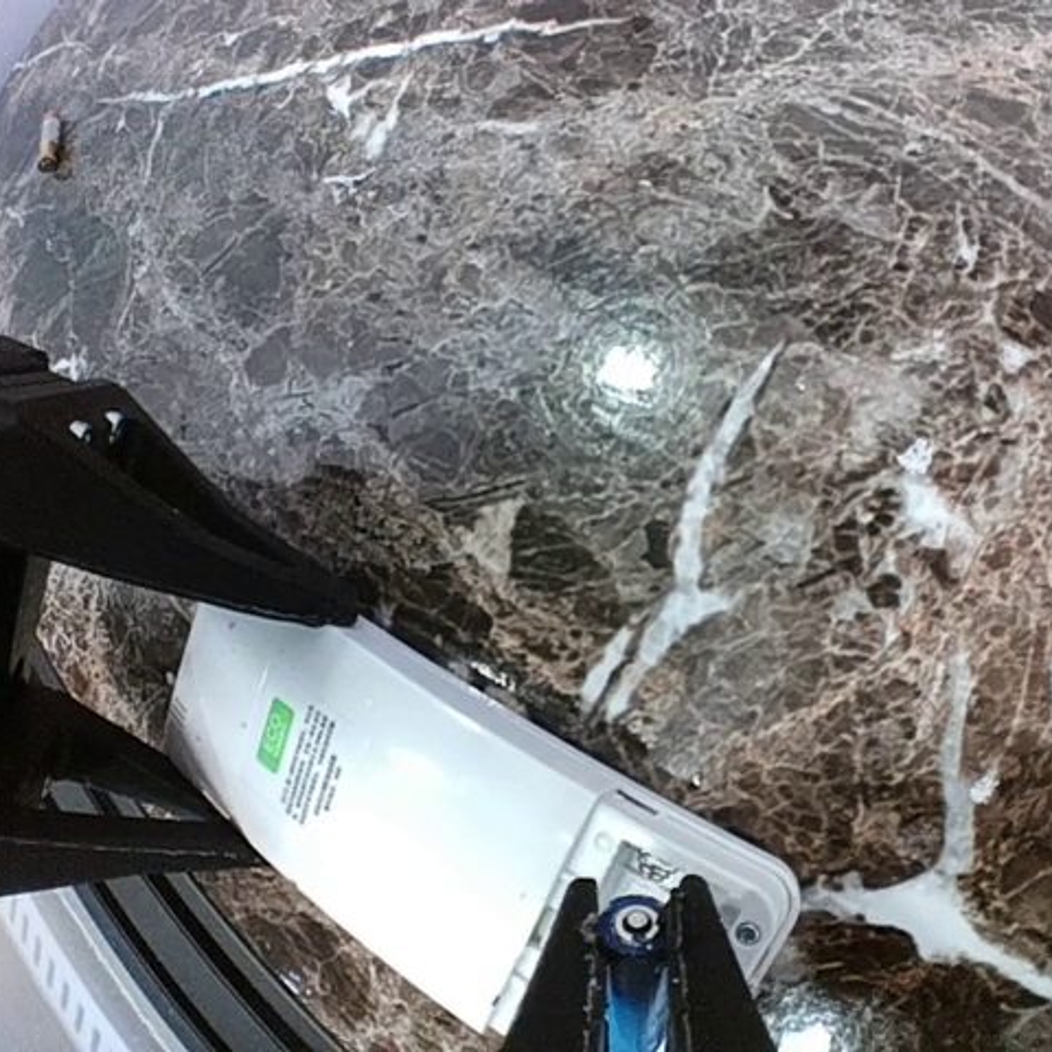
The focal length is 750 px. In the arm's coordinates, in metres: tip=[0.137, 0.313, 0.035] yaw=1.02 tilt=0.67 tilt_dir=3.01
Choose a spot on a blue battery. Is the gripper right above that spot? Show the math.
Blue battery: at (632, 925)
Where the gripper would land: (635, 909)
Error right in the picture ≈ 0.003 m
Error up in the picture ≈ 0.002 m
Picture right, in the arm's axes = (cos(yaw), sin(yaw)) = (cos(1.02), sin(1.02)) = (0.523, 0.852)
Picture up, in the arm's axes = (-sin(yaw), cos(yaw)) = (-0.852, 0.523)
Move = error right · picture right + error up · picture up = 0.003 · (0.523, 0.852) + 0.002 · (-0.852, 0.523) = (0.000, 0.004) m
Target = tip + move = (0.137, 0.313) + (0.000, 0.004) = (0.137, 0.317) m
Length of the move = √(0.000² + 0.004²) = 0.004 m
Lined up (within 0.02 m)? 0.004 < 0.02, so yes
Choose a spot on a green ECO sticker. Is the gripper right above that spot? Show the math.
Green ECO sticker: at (281, 717)
Where the gripper would land: (635, 909)
Error right in the picture ≈ -0.078 m
Error up in the picture ≈ 0.021 m
Picture right, in the arm's axes = (cos(yaw), sin(yaw)) = (cos(1.02), sin(1.02)) = (0.523, 0.852)
Picture up, in the arm's axes = (-sin(yaw), cos(yaw)) = (-0.852, 0.523)
Move = error right · picture right + error up · picture up = -0.078 · (0.523, 0.852) + 0.021 · (-0.852, 0.523) = (-0.059, -0.055) m
Target = tip + move = (0.137, 0.313) + (-0.059, -0.055) = (0.078, 0.258) m
Length of the move = √((-0.059)² + (-0.055)²) = 0.081 m
Lined up (within 0.02 m)? 0.081 ≥ 0.02, so no
